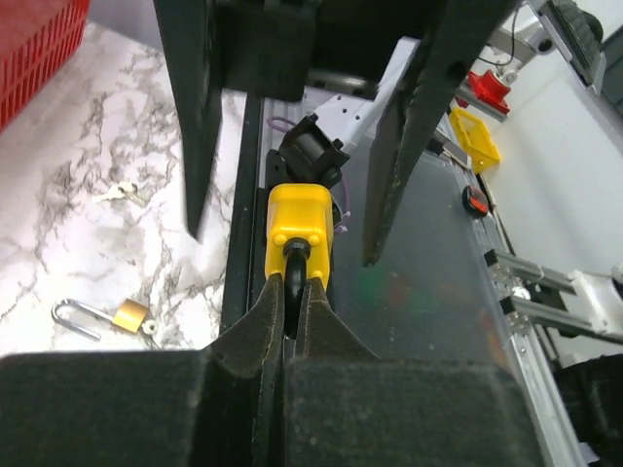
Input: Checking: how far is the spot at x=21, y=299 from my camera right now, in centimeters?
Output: roughly 35.7cm
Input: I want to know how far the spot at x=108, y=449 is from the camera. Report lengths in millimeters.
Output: roughly 29mm
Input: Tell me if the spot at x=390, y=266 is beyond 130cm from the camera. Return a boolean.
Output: false
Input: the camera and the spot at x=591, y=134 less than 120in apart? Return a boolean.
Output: true
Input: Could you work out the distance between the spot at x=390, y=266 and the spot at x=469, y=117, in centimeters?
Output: roughly 280.9cm
